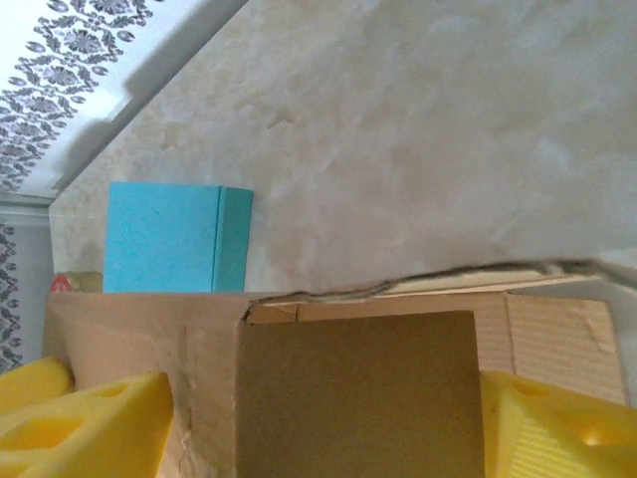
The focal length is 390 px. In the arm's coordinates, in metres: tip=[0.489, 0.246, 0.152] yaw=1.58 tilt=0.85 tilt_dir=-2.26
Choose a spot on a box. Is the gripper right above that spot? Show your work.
Box: pixel (358, 398)
Where the gripper would land: (321, 391)
Offset right in the image ≈ 0.016 m
Offset up in the image ≈ 0.005 m
Image right, in the arm's axes = (cos(yaw), sin(yaw)) = (cos(1.58), sin(1.58)) = (-0.009, 1.000)
Image up, in the arm's axes = (-sin(yaw), cos(yaw)) = (-1.000, -0.009)
Move = offset right · image right + offset up · image up = 0.016 · (-0.009, 1.000) + 0.005 · (-1.000, -0.009) = (-0.005, 0.016) m
Goal = tip + move = (0.489, 0.246) + (-0.005, 0.016) = (0.484, 0.262) m
Length of the move = √((-0.005)² + 0.016²) = 0.017 m
Lined up (within 0.02 m)? 0.017 < 0.02, so yes
